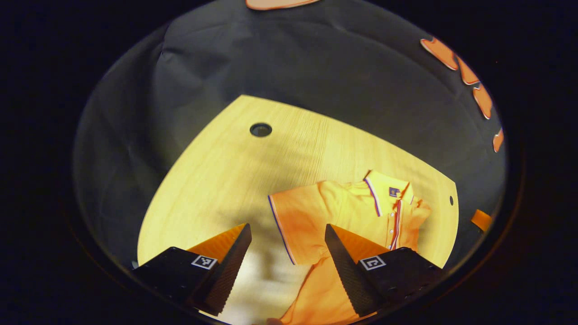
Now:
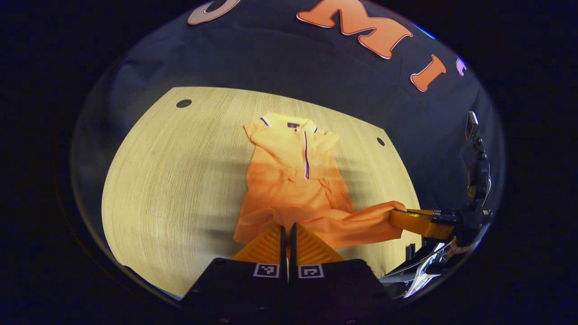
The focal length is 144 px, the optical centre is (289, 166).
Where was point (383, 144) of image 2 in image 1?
[452, 204]
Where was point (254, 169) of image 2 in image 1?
hidden
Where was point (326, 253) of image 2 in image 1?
on the gripper
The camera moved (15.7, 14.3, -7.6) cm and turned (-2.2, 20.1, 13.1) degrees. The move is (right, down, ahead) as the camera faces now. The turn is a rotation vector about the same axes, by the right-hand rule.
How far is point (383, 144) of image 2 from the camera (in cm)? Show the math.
Match in image 1: (452, 204)
Lens distortion: too large to triangulate
Estimated depth ≈ 59.9 cm
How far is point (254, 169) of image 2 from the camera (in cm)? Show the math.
Match in image 1: hidden, so can't triangulate
Estimated depth ≈ 31.0 cm
